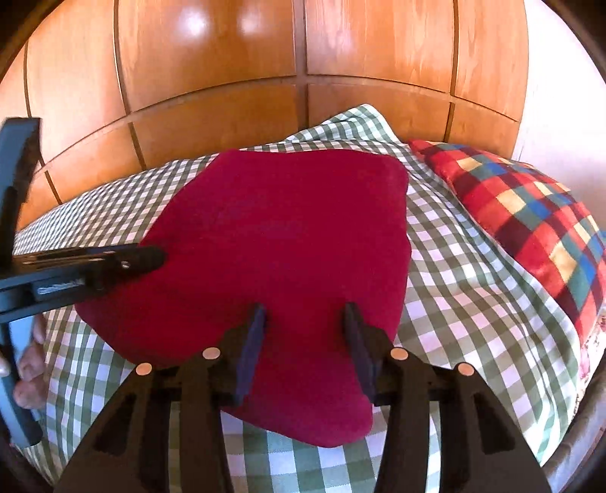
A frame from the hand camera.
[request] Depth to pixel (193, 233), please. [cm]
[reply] approx. 15.6 cm
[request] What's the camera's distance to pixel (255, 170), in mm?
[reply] approx. 190 mm
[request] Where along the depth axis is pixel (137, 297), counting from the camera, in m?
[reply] approx. 0.118 m
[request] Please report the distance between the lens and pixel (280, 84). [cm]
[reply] approx. 35.2 cm
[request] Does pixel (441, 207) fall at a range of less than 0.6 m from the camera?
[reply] yes
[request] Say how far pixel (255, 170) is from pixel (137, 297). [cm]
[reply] approx. 13.8 cm
